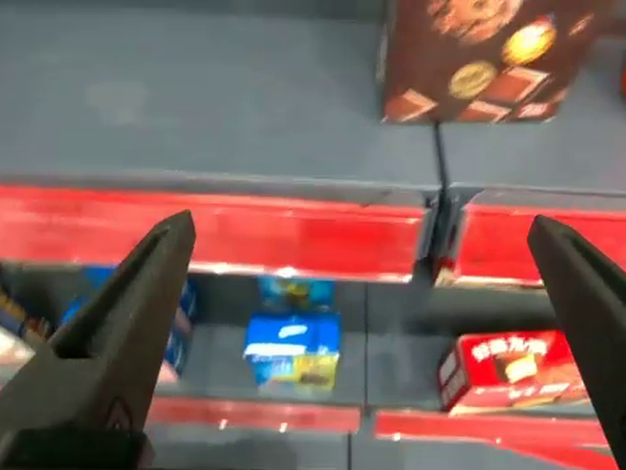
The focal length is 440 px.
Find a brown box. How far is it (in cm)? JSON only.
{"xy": [483, 55], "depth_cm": 19.7}
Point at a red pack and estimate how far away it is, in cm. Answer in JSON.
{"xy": [506, 370], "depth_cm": 46.9}
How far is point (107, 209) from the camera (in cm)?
20.7
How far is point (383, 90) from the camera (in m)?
0.216
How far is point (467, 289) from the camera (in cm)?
63.7
